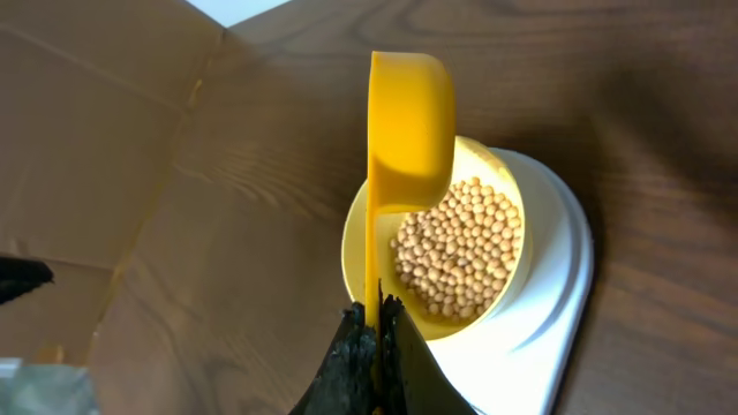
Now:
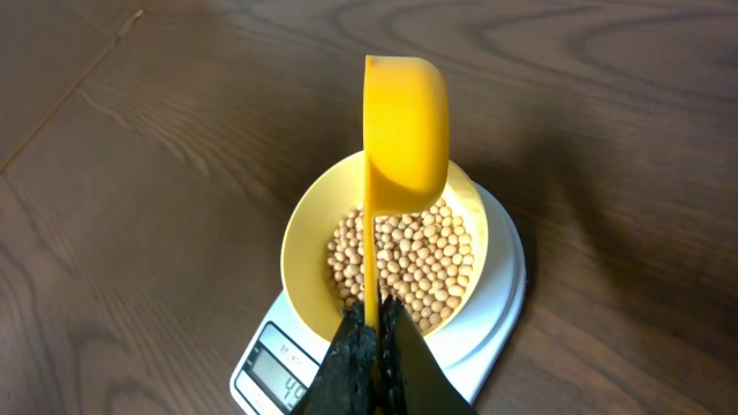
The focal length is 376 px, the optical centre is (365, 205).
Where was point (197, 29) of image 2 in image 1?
[246, 81]
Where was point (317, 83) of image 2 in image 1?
[353, 98]
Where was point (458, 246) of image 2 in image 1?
[506, 220]
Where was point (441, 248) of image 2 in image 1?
[488, 227]
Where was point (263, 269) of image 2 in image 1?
[341, 281]
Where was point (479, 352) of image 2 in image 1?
[554, 323]
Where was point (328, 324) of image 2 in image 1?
hidden
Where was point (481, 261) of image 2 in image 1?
[523, 230]
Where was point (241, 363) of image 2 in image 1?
hidden
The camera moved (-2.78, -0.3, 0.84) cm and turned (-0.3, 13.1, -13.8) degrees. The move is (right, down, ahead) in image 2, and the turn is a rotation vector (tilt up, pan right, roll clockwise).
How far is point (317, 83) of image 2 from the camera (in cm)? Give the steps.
In image 1: (353, 98)
Lens distortion: small
With the camera's turn undone = (353, 98) rotated by (0.3, -13.1, 13.8) degrees = (293, 83)
Disparity in x = 293 - 317 = -24 px
Pixels from centre = 293 - 365 = -72 px
Depth = (focal length * move right - pixels from centre * move ahead) / disparity = (376 * (-2.78) - (-72) * 0.84) / (-24) = (-1045.28 - (-60.48)) / (-24) = -984.8 / (-24) = 41.0 cm
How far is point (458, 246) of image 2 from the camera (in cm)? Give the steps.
In image 1: (506, 220)
Lens distortion: small
With the camera's turn undone = (506, 220) rotated by (0.3, -13.1, 13.8) degrees = (408, 239)
Disparity in x = 408 - 458 = -50 px
Pixels from centre = 408 - 365 = 43 px
Depth = (focal length * move right - pixels from centre * move ahead) / disparity = (376 * (-2.78) - 43 * 0.84) / (-50) = (-1045.28 - 36.12) / (-50) = -1081.4 / (-50) = 21.6 cm
